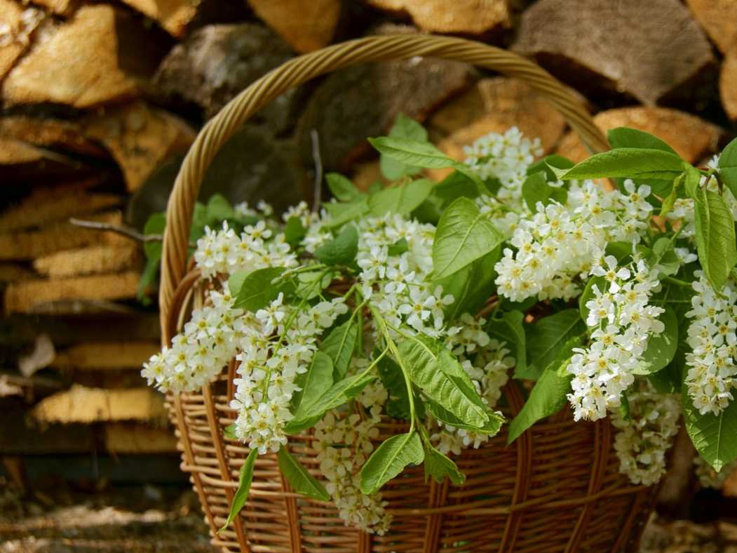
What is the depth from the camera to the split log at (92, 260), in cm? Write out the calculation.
Edges: (32, 266), (139, 256)
Actual span across the view ≈ 9.3 cm
Apparent span = √((139 − 32)² + (266 − 256)²) = 107 px
Focal length ≈ 3350 px
Depth = focal length × actual span ÷ apparent span = 3350 × 9.3 ÷ 107 = 291.2 cm
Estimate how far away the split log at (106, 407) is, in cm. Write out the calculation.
Edges: (34, 407), (164, 406)
Actual span across the view ≈ 11.5 cm
Apparent span = √((164 − 34)² + (407 − 406)²) = 130 px
Depth = focal length × actual span ÷ apparent span = 3350 × 11.5 ÷ 130 = 296.3 cm
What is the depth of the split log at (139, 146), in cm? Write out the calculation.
Edges: (126, 188), (196, 131)
Actual span across the view ≈ 7.8 cm
Apparent span = √((196 − 126)² + (188 − 131)²) = 90 px
Depth = focal length × actual span ÷ apparent span = 3350 × 7.8 ÷ 90 = 290.3 cm
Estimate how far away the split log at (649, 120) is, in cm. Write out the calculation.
Edges: (563, 137), (722, 138)
Actual span across the view ≈ 13.1 cm
Apparent span = √((722 − 563)² + (138 − 137)²) = 159 px
Depth = focal length × actual span ÷ apparent span = 3350 × 13.1 ÷ 159 = 276.0 cm
